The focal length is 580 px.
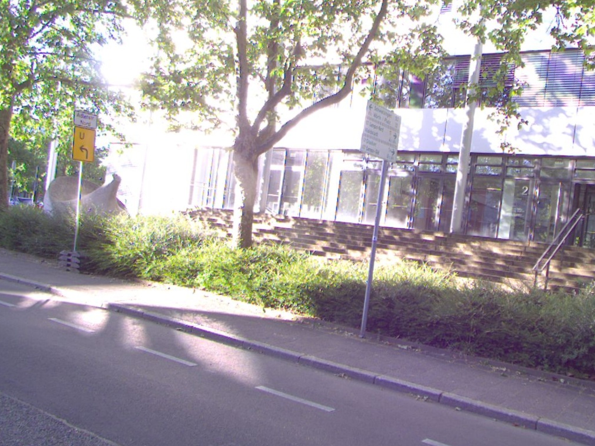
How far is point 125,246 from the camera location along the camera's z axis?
518 inches

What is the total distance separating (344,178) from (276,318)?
54.0ft

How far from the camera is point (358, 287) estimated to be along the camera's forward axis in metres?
10.1

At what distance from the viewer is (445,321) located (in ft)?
28.0

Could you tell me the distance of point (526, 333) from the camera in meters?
7.91

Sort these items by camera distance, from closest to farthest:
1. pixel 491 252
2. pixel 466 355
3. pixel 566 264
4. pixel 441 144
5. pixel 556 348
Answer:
pixel 556 348, pixel 466 355, pixel 566 264, pixel 491 252, pixel 441 144

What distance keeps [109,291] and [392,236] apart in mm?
9731

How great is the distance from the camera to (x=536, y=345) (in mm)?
7745

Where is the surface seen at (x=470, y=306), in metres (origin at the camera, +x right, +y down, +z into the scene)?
(2.71, 1.26, 8.75)

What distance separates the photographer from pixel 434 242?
57.3 feet

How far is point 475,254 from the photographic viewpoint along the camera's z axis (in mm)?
16250

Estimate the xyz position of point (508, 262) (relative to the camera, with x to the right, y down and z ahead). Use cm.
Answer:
(580, 104, 1529)

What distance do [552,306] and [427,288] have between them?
6.95ft

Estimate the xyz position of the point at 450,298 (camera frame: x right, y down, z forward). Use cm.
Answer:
(256, 122, 940)

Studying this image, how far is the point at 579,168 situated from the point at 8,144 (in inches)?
783

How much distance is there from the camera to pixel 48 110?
886 inches

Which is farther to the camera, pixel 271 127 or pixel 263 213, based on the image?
pixel 263 213

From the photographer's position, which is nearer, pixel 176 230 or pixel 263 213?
pixel 176 230

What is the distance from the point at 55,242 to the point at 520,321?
37.6 feet

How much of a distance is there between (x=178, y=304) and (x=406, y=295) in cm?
408

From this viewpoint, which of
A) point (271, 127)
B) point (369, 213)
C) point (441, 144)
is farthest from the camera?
point (369, 213)

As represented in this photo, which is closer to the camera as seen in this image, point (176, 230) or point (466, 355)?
point (466, 355)

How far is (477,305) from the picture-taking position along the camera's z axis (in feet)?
28.9
